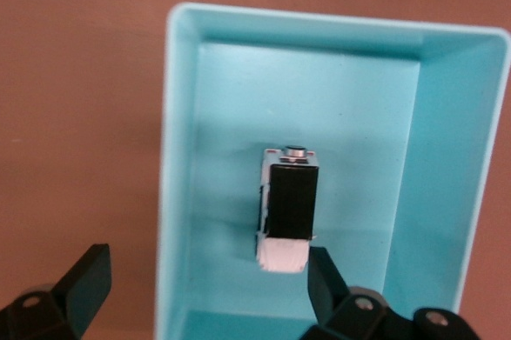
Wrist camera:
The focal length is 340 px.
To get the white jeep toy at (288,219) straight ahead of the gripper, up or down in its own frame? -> down
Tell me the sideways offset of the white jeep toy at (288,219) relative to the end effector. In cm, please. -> right 6.0 cm
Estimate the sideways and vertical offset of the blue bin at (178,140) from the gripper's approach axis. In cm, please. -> left 3.4 cm, up 4.0 cm
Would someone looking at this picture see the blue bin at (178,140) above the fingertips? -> yes
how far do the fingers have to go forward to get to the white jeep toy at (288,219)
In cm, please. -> ~13.4 cm
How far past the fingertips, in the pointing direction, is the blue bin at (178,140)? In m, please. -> ~0.121 m
